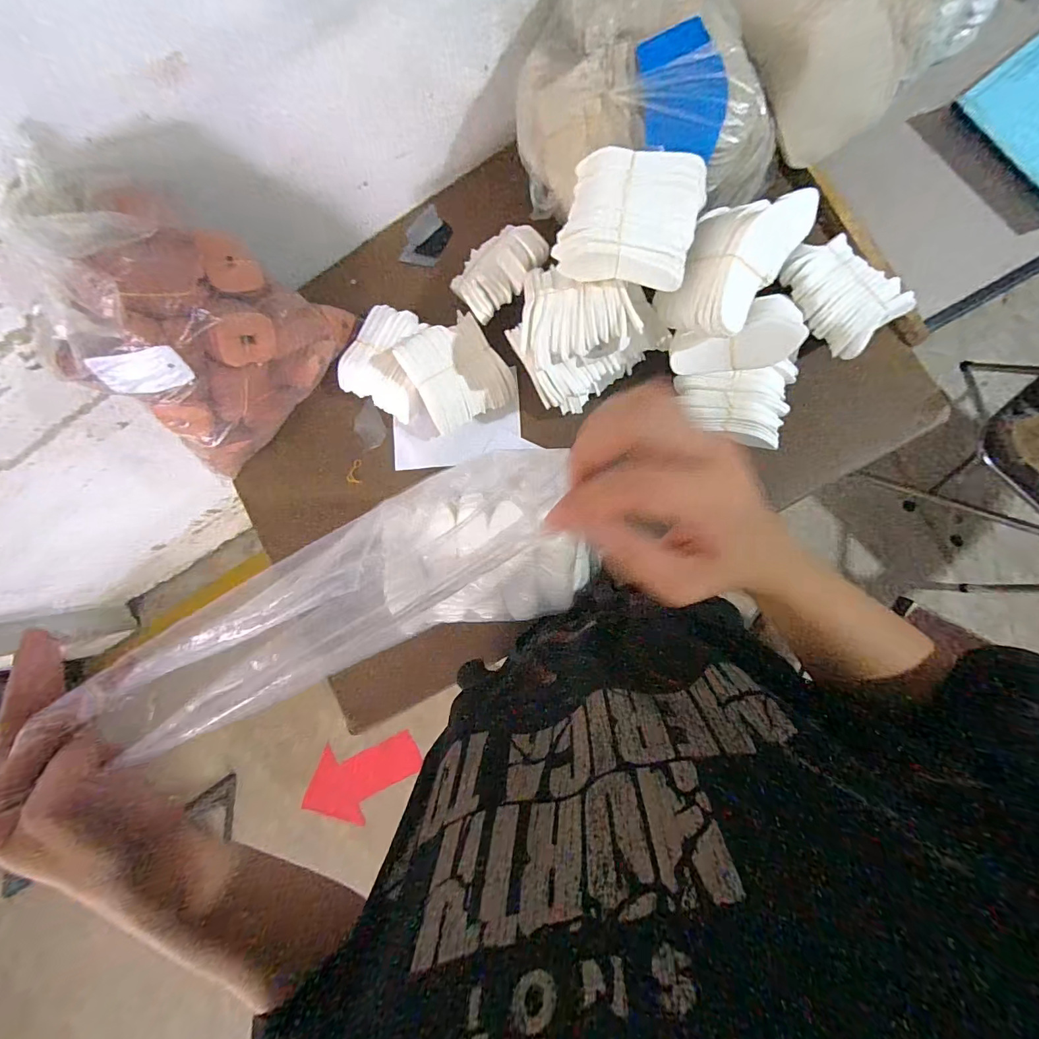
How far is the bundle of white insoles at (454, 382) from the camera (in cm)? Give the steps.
Endpoints: (432, 326), (484, 416)
Real span ~ 15.4 cm
Span in pixels = sqrt((484 - 432)**2 + (416 - 326)**2) = 104 px
Focal length ~ 450 px
Distance from the camera = focal length * real span / span in pixels = 450 * 15.4 / 104 = 66.6 cm
